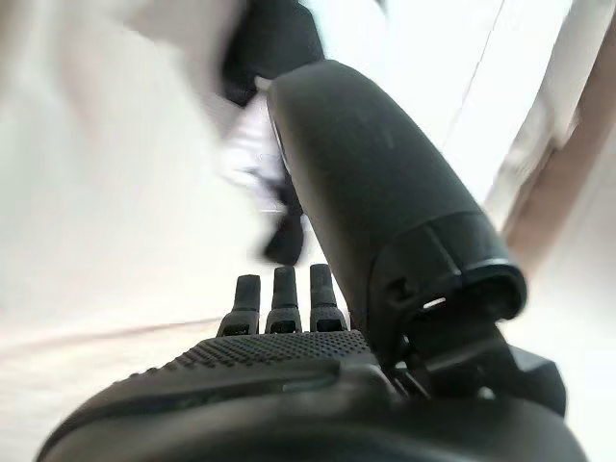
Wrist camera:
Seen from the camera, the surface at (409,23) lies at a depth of 385 millimetres.
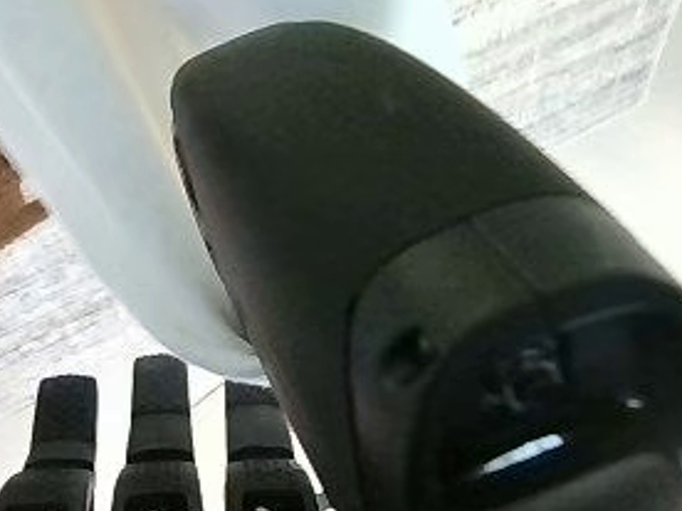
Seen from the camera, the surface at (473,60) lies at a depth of 1289 millimetres.
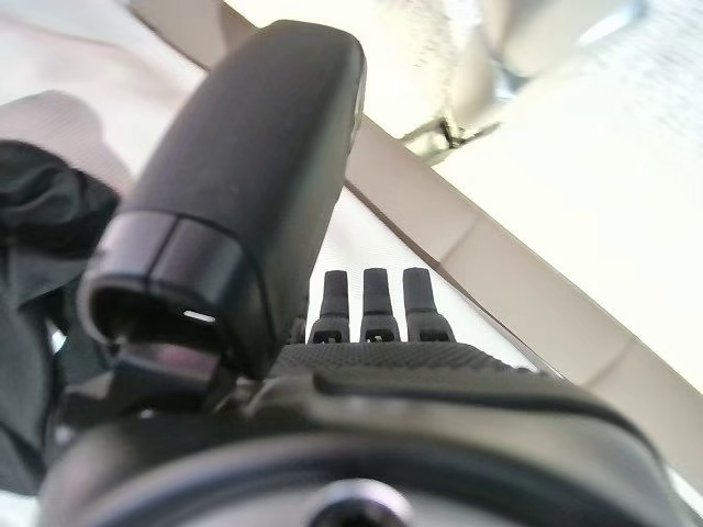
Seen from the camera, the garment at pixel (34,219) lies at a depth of 212 millimetres.
